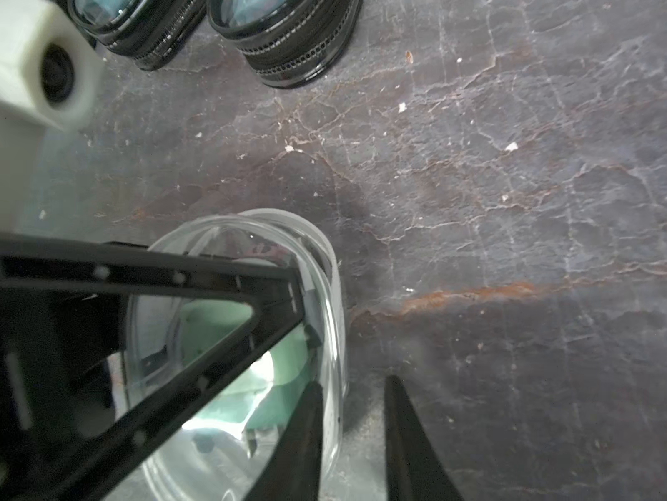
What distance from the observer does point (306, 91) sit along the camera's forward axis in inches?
6.25

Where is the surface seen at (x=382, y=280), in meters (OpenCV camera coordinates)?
(0.023, 0.013, 0.130)

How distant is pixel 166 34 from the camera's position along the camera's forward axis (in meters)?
0.20

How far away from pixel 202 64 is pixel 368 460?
0.790ft

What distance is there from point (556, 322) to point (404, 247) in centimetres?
6.4

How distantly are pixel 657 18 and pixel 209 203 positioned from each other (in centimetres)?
22.4

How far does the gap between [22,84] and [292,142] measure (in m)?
0.10

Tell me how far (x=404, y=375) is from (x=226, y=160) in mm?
151

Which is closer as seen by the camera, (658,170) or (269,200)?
(658,170)

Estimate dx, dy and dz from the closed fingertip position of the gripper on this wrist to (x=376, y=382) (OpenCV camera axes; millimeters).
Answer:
(13, 7, 30)

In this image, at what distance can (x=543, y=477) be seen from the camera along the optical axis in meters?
0.10

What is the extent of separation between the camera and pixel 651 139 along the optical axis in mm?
96

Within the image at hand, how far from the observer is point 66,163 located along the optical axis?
24.6 centimetres

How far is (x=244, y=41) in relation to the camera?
0.443 ft

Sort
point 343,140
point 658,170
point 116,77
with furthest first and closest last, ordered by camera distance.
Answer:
point 116,77 → point 343,140 → point 658,170

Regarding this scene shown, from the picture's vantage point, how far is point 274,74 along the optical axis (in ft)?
0.51

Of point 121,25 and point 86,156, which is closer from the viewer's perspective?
point 121,25

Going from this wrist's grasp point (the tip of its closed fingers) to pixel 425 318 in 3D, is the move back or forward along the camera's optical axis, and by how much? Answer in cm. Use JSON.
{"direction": "forward", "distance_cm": 2.5}

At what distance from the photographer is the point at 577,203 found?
10.3cm

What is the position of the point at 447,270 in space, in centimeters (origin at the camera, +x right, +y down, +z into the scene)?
(5.0, 0.8, 11.9)

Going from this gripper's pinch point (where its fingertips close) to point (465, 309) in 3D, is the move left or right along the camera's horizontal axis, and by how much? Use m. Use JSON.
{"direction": "right", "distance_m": 0.049}

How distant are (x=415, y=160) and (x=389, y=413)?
0.10 m

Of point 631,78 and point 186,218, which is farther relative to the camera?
point 186,218

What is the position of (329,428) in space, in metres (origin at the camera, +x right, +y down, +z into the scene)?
(-0.001, 0.066, 0.113)

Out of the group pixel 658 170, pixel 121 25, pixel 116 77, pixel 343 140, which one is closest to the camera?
pixel 658 170

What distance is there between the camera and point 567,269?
102mm

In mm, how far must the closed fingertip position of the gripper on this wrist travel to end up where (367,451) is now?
45
